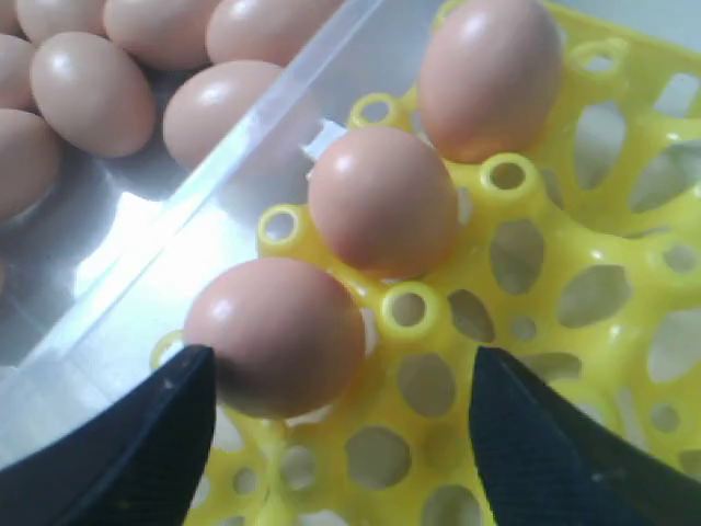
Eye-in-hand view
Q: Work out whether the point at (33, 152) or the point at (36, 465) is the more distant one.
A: the point at (33, 152)
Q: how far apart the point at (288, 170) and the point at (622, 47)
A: 115 millimetres
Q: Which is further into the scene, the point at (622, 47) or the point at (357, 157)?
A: the point at (622, 47)
